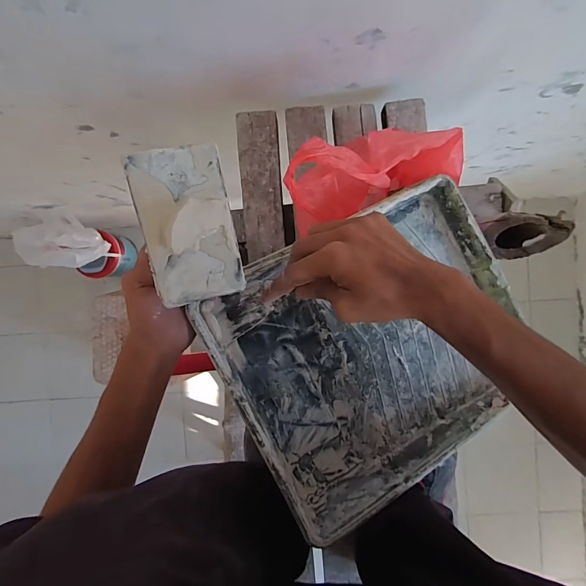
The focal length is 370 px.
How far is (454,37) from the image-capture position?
45.4 cm

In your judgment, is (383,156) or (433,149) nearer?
(383,156)

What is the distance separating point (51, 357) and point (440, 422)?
1676mm

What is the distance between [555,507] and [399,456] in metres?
1.614

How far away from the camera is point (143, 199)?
29.7cm

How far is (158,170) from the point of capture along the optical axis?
30.2 centimetres

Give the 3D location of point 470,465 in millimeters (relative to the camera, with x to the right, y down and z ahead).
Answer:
(876, 849, 1825)

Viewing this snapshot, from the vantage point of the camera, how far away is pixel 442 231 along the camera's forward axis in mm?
463

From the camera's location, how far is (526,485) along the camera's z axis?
161.6cm

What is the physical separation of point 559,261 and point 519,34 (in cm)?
142.1

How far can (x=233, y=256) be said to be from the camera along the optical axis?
1.019 feet

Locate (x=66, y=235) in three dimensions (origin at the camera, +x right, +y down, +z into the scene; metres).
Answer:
(-0.735, -0.187, 1.199)

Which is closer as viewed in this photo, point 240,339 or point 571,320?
point 240,339

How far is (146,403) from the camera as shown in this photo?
14.11 inches

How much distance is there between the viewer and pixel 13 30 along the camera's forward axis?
1.246 feet

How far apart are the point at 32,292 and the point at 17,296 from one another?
133 mm

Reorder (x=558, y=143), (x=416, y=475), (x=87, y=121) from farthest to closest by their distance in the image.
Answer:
(x=558, y=143), (x=87, y=121), (x=416, y=475)

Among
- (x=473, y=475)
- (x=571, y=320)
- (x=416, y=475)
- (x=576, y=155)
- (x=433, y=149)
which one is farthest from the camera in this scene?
(x=473, y=475)

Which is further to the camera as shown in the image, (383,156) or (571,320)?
(571,320)

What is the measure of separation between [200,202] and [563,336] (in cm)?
182.3

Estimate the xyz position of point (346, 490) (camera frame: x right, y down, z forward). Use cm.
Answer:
(6.0, 22.1, 41.4)

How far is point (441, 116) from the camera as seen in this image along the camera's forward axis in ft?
2.296

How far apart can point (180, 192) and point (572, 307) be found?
69.88 inches
